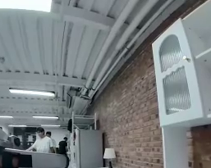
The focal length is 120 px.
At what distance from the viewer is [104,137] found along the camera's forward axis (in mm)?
2568

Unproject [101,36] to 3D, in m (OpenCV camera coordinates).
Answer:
(-0.084, -0.806, 2.218)

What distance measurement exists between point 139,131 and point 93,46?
176.7cm

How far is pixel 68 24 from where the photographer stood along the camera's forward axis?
202.3 centimetres

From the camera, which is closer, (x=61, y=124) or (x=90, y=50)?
(x=90, y=50)

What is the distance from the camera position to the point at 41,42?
92.66 inches

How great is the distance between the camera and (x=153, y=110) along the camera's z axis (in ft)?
4.008

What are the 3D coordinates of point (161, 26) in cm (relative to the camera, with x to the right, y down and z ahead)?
(61.8, -72.4, 143.0)

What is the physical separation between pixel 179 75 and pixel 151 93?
714mm

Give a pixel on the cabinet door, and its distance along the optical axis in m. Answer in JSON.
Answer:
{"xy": [177, 80], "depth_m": 0.639}

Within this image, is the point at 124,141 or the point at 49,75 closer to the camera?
the point at 124,141

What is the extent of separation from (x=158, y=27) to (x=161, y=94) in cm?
111.5

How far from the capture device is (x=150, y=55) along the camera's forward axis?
149.9cm

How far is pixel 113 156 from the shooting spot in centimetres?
176.6

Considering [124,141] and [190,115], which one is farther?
[124,141]

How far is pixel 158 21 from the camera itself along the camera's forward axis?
1.457m

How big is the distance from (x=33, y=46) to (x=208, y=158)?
3.035 meters

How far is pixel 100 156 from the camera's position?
2291 mm
